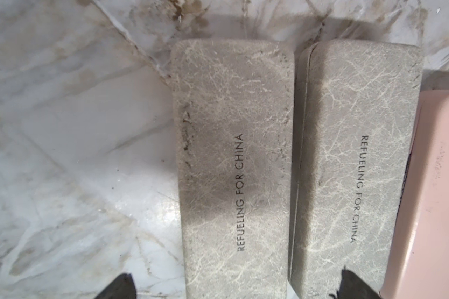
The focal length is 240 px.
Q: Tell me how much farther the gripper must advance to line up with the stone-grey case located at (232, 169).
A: ~4.8 cm
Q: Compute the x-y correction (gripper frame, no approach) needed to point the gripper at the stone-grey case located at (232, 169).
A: left 0.2 cm, up 2.2 cm
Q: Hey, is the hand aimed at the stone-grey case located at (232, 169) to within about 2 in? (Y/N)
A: Y
